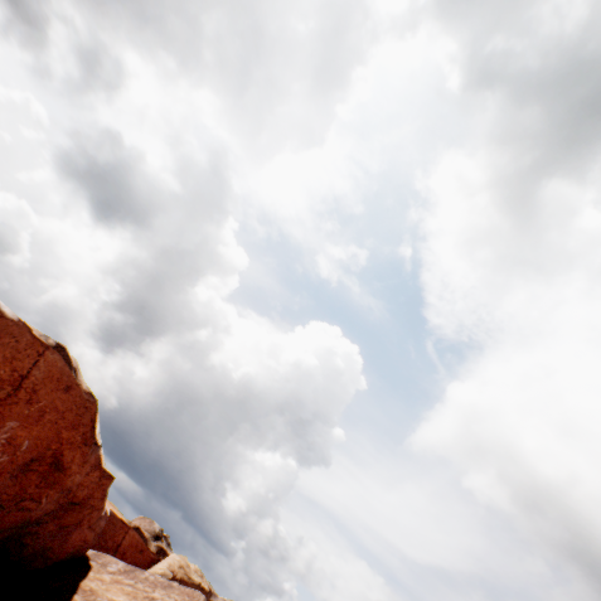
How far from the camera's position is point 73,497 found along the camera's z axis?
23.6 m

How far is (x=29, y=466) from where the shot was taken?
1908cm

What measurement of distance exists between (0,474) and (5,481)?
3.80 feet

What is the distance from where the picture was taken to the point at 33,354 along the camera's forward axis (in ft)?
52.3

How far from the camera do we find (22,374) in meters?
15.8

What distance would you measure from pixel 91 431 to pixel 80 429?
3.05 ft

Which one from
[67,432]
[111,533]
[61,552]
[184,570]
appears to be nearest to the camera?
[67,432]

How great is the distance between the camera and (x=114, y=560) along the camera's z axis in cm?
2940

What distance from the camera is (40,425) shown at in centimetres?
1765

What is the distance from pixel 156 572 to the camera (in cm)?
3712

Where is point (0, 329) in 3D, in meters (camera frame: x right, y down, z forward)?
(-10.09, 1.10, 14.41)

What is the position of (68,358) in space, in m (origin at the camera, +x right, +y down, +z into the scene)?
(-9.82, 2.62, 17.88)

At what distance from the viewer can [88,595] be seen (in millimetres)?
23604

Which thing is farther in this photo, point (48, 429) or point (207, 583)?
point (207, 583)

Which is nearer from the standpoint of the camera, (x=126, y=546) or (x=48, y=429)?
(x=48, y=429)

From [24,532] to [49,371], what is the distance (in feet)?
42.4

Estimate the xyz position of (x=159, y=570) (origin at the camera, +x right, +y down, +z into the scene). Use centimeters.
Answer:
(-1323, 2581, 3764)

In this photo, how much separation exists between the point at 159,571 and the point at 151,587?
12.6 meters

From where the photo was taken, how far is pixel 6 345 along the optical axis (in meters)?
14.9

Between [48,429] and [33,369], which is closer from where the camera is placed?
[33,369]

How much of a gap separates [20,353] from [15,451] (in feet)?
16.2

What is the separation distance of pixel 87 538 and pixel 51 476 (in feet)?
33.8

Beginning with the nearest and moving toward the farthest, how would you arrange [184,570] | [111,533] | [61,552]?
[61,552] < [111,533] < [184,570]
